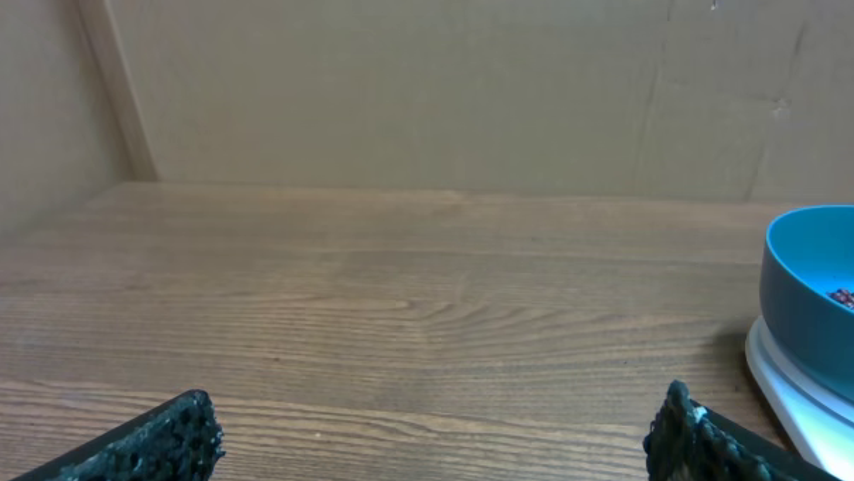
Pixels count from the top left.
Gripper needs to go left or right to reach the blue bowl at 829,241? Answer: right
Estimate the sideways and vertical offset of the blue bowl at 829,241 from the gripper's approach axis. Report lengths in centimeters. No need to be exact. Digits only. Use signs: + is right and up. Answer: (28, -6)
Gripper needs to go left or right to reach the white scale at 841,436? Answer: right
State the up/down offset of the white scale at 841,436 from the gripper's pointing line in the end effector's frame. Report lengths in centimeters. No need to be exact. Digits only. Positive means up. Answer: -13
